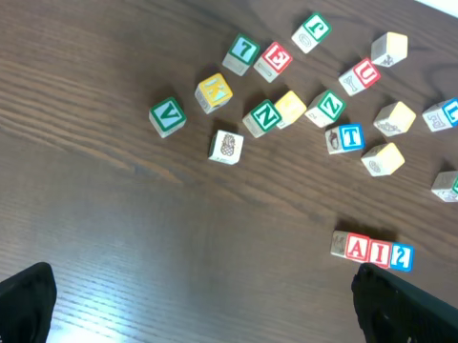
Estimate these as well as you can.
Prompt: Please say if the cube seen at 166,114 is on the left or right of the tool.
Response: Left

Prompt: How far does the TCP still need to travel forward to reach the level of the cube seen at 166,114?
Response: 25.7 centimetres

